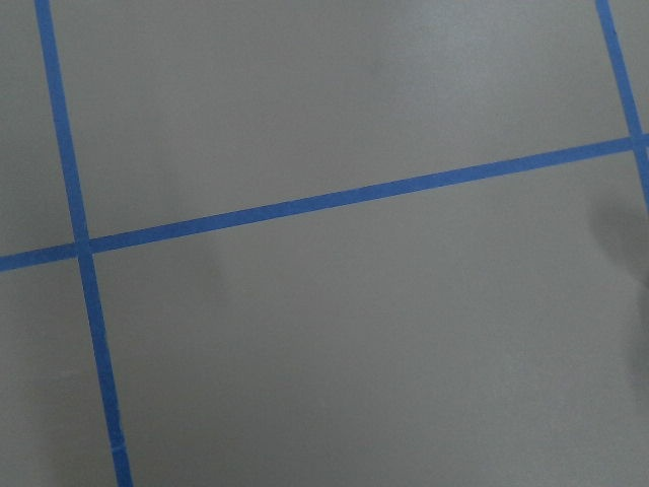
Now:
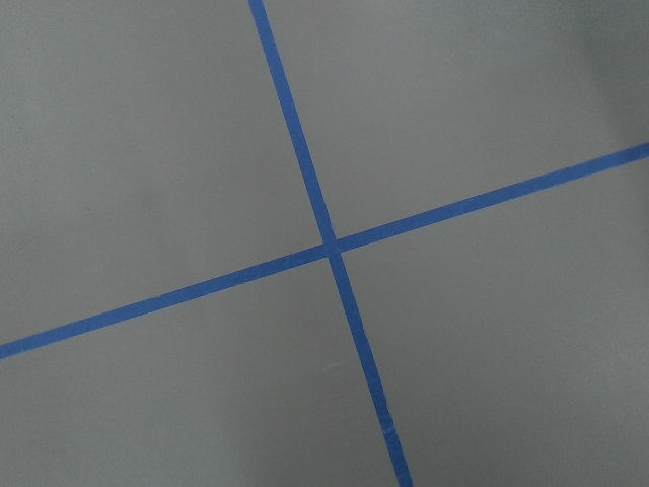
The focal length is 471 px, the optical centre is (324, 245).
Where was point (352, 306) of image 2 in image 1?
[96, 312]
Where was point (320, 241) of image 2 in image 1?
[72, 240]
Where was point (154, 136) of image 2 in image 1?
out of view
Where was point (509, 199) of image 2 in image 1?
[275, 218]
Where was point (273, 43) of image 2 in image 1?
[51, 27]
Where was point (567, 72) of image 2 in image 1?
[349, 96]
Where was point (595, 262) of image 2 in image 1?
[355, 292]
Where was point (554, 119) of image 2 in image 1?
[330, 141]
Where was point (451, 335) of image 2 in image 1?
[197, 353]
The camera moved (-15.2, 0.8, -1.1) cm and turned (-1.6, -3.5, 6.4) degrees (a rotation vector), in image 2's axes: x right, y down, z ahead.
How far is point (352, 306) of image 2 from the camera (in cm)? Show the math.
Match in image 1: (96, 312)
Lens distortion: small
Without the rotation = (96, 312) rotated by (1.6, 3.5, -6.4) degrees = (139, 320)
Disparity in x = 139 - 352 = -213 px
Pixels from centre = 139 - 324 = -185 px
Depth = (focal length * move right - pixels from centre * move ahead) / disparity = (471 * (-15.2) - (-185) * (-1.1)) / (-213) = (-7159.2 - 203.5) / (-213) = -7362.7 / (-213) = 34.6 cm
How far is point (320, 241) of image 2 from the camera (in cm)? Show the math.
Match in image 1: (72, 240)
Lens distortion: small
Without the rotation = (72, 240) rotated by (1.6, 3.5, -6.4) degrees = (108, 253)
Disparity in x = 108 - 320 = -212 px
Pixels from centre = 108 - 324 = -216 px
Depth = (focal length * move right - pixels from centre * move ahead) / disparity = (471 * (-15.2) - (-216) * (-1.1)) / (-212) = (-7159.2 - 237.6) / (-212) = -7396.8 / (-212) = 34.9 cm
